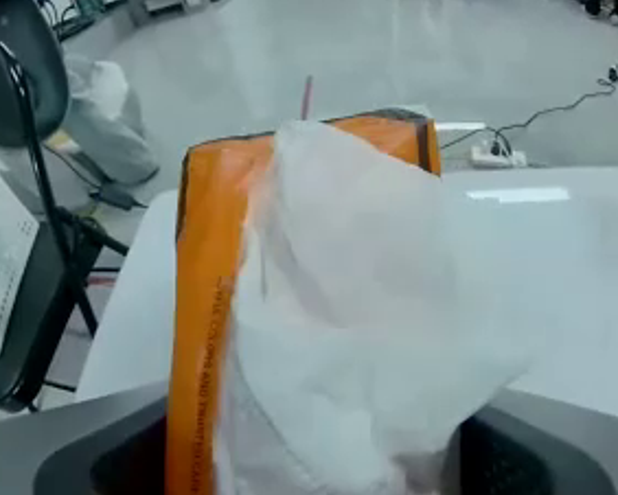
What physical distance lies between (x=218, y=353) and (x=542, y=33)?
273.4 centimetres

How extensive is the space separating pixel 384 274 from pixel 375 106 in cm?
149.3

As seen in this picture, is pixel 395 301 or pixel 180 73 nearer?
pixel 395 301

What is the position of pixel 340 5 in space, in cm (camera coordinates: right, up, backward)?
(26.6, 206.7, -239.7)

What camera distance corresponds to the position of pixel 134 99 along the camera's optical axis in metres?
1.412

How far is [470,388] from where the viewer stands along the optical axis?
0.070 meters

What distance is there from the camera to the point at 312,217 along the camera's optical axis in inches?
3.06

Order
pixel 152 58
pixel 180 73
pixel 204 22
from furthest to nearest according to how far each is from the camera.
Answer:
pixel 204 22 > pixel 152 58 > pixel 180 73

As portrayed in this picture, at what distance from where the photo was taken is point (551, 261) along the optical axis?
1.223ft

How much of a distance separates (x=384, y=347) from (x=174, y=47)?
3152mm

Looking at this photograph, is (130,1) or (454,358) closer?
(454,358)

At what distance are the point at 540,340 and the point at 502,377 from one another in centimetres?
34.1

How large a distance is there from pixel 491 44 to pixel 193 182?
2293 mm

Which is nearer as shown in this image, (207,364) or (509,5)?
(207,364)

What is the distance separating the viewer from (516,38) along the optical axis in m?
1.691

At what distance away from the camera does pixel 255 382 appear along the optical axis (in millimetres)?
68

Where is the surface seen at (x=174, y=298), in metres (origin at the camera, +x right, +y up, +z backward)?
(-0.180, -0.071, -0.429)

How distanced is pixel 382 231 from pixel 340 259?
1.3 cm

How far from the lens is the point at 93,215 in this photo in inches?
49.44

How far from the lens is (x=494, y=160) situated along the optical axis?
1027 millimetres

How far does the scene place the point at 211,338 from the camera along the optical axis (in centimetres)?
7.8

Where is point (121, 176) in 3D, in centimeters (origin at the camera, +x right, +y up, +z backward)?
(-79.9, 29.1, -128.3)

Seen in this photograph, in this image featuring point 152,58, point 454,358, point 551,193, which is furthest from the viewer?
point 152,58
